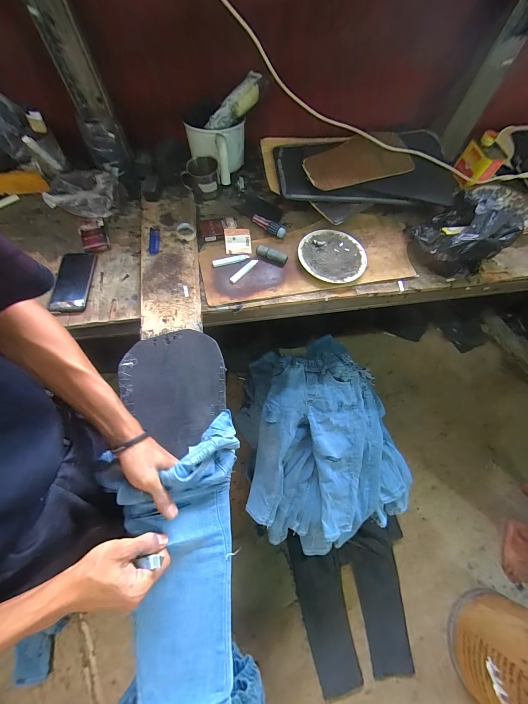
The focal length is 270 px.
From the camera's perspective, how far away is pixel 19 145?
635 mm

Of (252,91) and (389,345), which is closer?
(252,91)

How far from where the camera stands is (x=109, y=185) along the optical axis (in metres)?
0.648

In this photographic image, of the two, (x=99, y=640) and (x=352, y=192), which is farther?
(x=99, y=640)

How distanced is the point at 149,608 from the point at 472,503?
4.648ft

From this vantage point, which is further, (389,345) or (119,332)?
(389,345)

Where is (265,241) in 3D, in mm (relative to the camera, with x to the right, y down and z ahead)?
(5, -293, 706)

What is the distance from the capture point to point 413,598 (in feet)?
3.565

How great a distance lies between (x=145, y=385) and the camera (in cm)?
51.2

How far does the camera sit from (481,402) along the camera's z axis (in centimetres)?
139.5

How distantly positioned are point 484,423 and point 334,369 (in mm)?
1075

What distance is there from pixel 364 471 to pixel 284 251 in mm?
684

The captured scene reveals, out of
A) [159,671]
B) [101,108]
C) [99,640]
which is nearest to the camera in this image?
[159,671]

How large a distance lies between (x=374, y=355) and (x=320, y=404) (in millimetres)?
773

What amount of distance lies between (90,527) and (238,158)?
91.2 centimetres

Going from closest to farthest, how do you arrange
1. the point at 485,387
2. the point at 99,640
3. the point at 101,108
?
the point at 101,108
the point at 99,640
the point at 485,387

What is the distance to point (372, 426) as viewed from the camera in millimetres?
828

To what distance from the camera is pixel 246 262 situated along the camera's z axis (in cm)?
66.7

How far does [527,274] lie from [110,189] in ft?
3.602

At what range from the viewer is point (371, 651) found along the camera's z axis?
1.023 meters

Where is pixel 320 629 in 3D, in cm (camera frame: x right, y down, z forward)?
(21.3, 105.0, 104.6)

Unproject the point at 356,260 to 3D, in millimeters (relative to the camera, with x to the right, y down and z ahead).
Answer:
(236, -236, 688)

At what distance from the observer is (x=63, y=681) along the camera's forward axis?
926 millimetres
